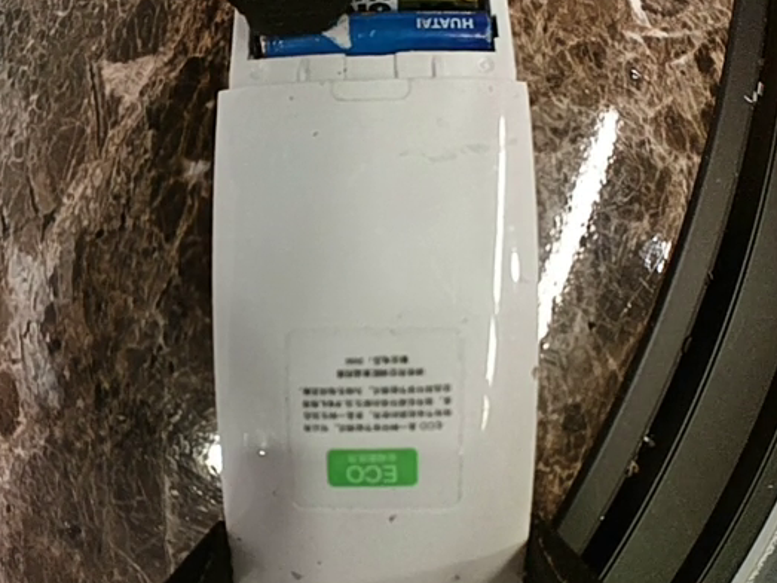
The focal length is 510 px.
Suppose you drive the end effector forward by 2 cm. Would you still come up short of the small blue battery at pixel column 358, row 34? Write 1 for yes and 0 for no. 1
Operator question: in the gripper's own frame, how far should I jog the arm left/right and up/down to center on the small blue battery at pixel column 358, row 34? left: 0.4 cm / up: 9.2 cm
